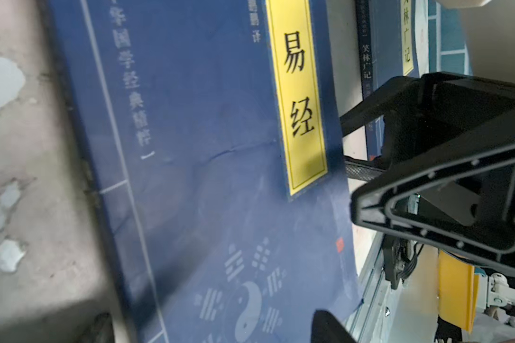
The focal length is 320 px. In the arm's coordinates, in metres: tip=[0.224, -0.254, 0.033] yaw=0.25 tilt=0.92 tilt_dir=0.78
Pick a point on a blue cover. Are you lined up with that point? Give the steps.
Blue cover: pixel (234, 256)
Where the gripper would land if it went straight down: (175, 309)
Error right in the picture ≈ 0.026 m
Error up in the picture ≈ 0.009 m
Picture right, in the arm's axes = (cos(yaw), sin(yaw)) = (cos(0.25), sin(0.25)) = (0.969, 0.247)
Picture up, in the arm's axes = (-sin(yaw), cos(yaw)) = (-0.247, 0.969)
Move = error right × picture right + error up × picture up = 0.026 × (0.969, 0.247) + 0.009 × (-0.247, 0.969) = (0.023, 0.015) m
New position = tip + move = (0.224, -0.254) + (0.023, 0.015) = (0.247, -0.239) m
Length of the move = √(0.023² + 0.015²) = 0.027 m
Lined up (within 0.02 m)? 0.027 ≥ 0.02, so no
